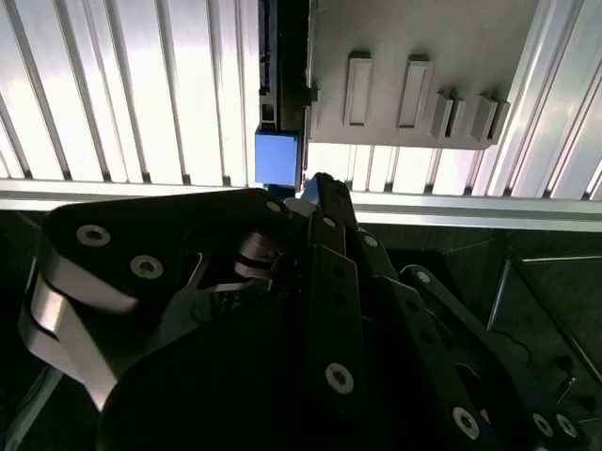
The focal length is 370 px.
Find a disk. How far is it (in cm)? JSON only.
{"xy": [277, 158], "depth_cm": 18.4}
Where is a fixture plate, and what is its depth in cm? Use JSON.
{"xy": [422, 55], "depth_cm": 29.3}
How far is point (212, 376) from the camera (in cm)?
6.5
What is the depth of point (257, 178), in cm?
19.0
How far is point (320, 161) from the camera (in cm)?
35.3
